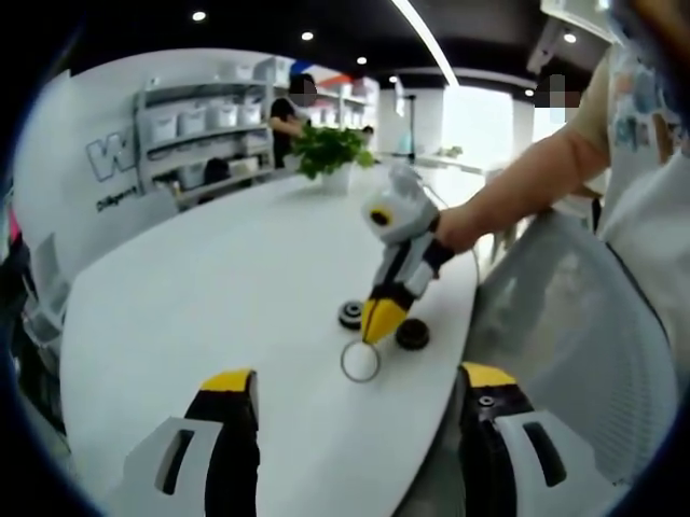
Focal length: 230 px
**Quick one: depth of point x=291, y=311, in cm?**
Somewhere near 32.3 cm.

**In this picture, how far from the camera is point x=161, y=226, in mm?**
742 mm from the camera.

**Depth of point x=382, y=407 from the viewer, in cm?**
19.8 cm, roughly.

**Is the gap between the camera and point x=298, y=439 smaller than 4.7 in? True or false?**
false

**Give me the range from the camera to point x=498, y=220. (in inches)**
I'd say 10.2 in.

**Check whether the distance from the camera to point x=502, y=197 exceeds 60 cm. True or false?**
false

